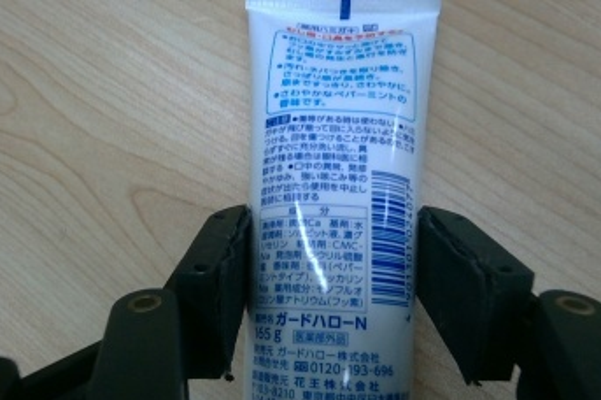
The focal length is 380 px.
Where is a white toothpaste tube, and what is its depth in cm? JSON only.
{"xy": [337, 176], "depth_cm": 9.2}
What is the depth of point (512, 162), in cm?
11.9
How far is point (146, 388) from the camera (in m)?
0.047
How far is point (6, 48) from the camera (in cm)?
13.4
